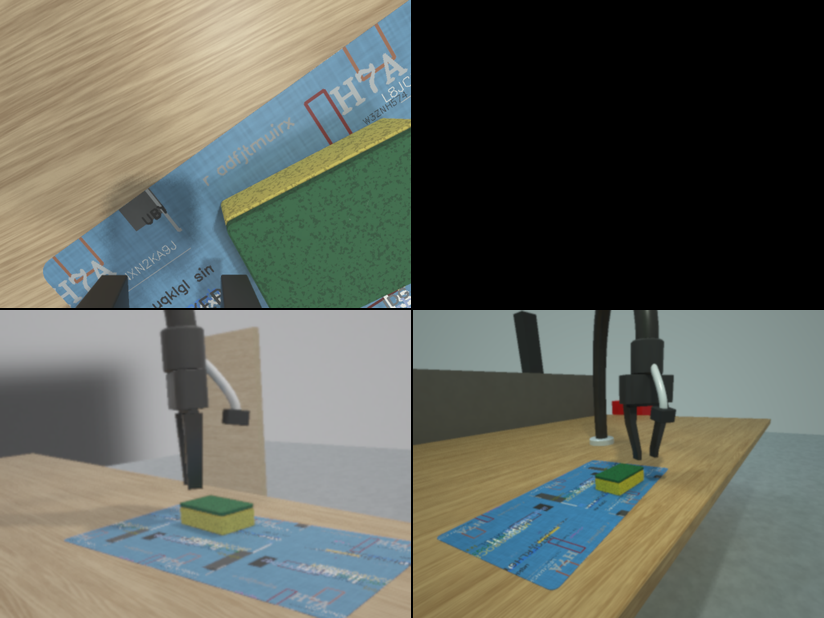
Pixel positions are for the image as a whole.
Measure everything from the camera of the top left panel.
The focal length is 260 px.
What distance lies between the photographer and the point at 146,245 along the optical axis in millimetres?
133

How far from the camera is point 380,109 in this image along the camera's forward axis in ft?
0.411

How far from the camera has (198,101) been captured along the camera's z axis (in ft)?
0.404

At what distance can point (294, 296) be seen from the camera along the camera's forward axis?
4.15 inches

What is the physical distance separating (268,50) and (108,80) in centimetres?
7.5

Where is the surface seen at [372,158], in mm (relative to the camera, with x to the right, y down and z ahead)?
(62, 2, 97)

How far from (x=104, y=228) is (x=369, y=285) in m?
0.121

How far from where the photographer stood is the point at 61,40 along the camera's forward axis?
0.117m

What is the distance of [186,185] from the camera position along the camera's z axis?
12.9cm

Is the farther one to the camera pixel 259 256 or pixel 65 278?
pixel 65 278

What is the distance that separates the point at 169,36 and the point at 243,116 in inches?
1.95

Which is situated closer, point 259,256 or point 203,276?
point 259,256

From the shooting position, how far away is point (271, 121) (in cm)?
12.5

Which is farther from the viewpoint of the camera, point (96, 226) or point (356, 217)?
point (96, 226)

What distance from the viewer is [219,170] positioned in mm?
128

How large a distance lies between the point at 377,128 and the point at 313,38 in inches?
1.96

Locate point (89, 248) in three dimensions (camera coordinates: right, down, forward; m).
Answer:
(-0.059, 0.048, 0.132)
